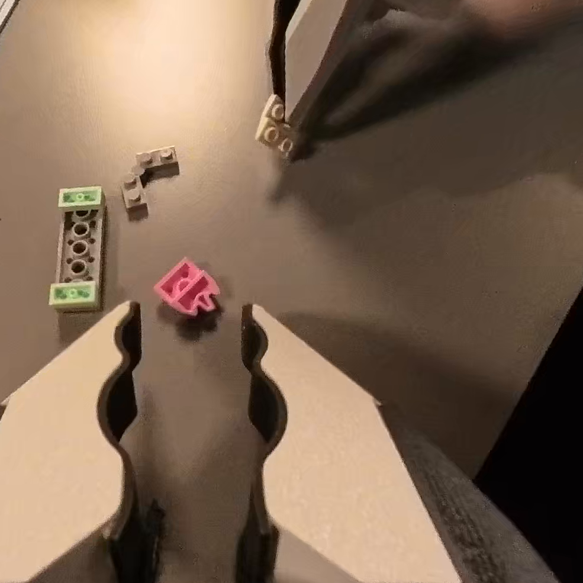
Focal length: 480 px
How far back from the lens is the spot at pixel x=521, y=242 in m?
0.190 m.
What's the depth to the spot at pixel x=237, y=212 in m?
The spot at pixel x=237, y=212 sits about 0.186 m away.
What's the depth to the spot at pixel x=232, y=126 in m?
Close to 0.204 m.
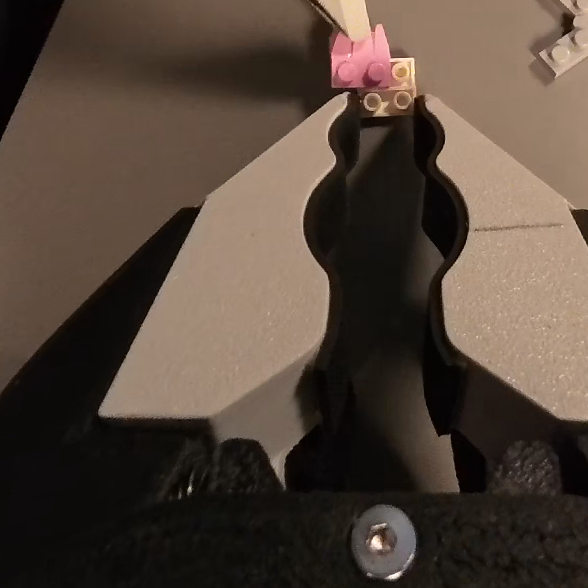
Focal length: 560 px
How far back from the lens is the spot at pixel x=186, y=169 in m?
0.158 m.
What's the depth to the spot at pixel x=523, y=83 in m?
The spot at pixel x=523, y=83 sits about 0.138 m away.
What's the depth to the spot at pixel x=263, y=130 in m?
Close to 0.154 m.
